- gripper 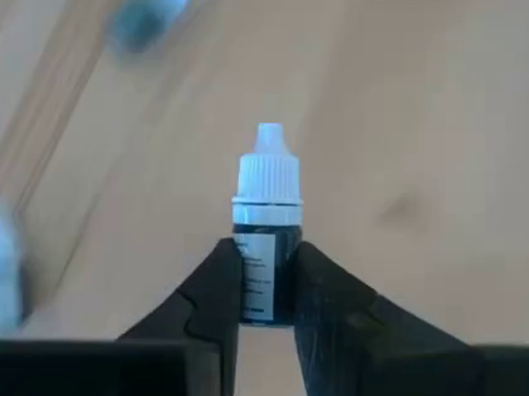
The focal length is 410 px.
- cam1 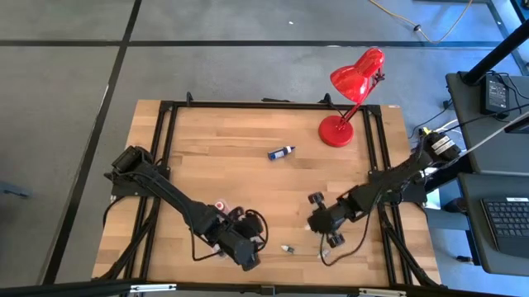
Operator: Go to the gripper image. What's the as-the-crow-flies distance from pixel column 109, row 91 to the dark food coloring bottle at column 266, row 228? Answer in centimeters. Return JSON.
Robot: {"value_cm": 11.7}
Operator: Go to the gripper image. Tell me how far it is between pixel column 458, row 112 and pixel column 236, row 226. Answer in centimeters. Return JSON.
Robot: {"value_cm": 13.7}
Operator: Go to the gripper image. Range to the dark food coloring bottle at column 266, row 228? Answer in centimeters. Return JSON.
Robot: {"value_cm": 9.7}
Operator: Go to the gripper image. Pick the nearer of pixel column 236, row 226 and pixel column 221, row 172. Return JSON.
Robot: {"value": "pixel column 236, row 226"}
